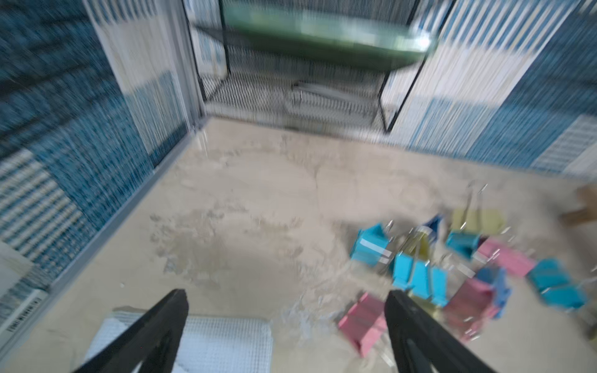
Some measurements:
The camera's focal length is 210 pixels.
How far off are the gripper fingertips from the pink clip? Measure in cm. Leave out the unit.
=> 16
